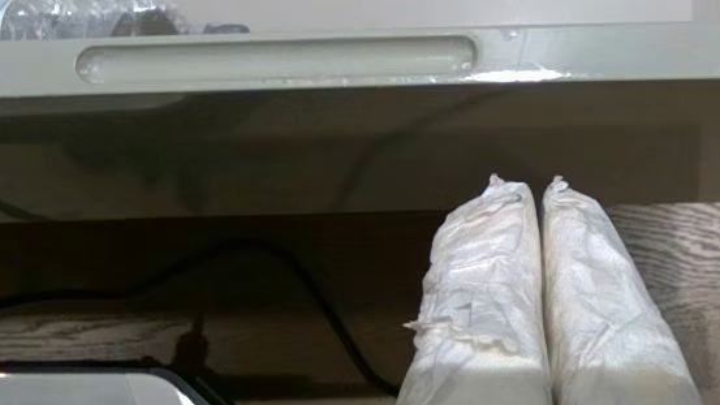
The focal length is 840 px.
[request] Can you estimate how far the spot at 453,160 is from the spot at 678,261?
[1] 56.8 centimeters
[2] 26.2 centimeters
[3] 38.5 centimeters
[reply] 1
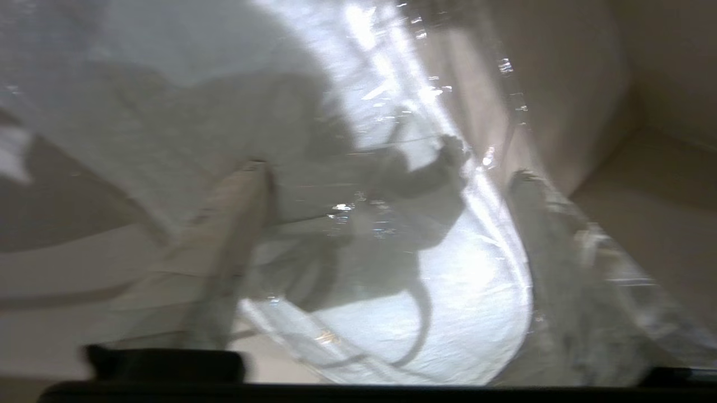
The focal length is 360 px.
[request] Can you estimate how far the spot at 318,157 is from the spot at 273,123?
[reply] 2.3 centimeters.
